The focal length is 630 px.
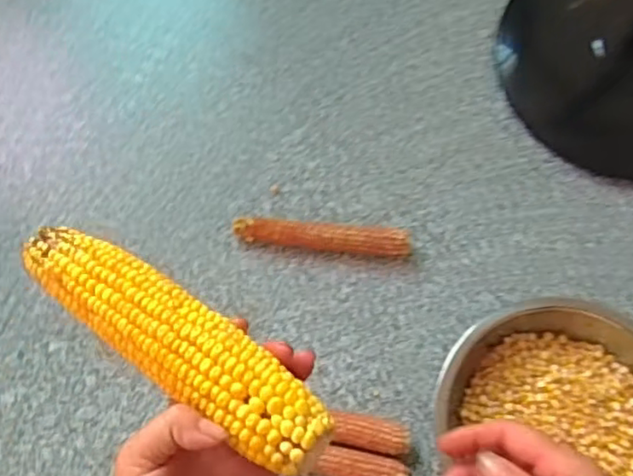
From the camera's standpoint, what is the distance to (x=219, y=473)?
0.34m

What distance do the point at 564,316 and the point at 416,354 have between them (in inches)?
7.19

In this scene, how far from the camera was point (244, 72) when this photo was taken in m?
0.90

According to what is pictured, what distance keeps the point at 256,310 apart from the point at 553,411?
365 mm

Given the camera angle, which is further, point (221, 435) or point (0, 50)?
point (0, 50)

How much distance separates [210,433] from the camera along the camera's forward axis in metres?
0.31

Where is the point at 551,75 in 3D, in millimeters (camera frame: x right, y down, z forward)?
(352, -243, 936)

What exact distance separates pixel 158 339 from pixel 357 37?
0.70 meters

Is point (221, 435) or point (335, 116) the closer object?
point (221, 435)

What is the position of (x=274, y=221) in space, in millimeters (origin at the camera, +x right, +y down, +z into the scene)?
(-52, -21, 786)

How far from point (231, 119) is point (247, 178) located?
93 mm

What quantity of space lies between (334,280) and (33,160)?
44.0 cm

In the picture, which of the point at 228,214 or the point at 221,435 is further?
the point at 228,214

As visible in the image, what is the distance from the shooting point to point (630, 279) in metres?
0.79

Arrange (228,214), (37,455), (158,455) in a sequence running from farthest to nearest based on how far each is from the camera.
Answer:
(228,214) > (37,455) > (158,455)

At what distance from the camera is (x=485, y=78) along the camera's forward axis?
0.89m

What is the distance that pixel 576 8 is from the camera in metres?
0.93

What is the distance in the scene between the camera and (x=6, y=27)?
92.7 centimetres

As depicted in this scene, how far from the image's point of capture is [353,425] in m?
0.70

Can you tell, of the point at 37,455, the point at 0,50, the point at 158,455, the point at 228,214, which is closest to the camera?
the point at 158,455

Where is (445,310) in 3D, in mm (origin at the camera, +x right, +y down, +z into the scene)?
(159, 89, 777)

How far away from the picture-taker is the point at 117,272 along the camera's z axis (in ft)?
1.12

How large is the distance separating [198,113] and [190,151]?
5.9cm
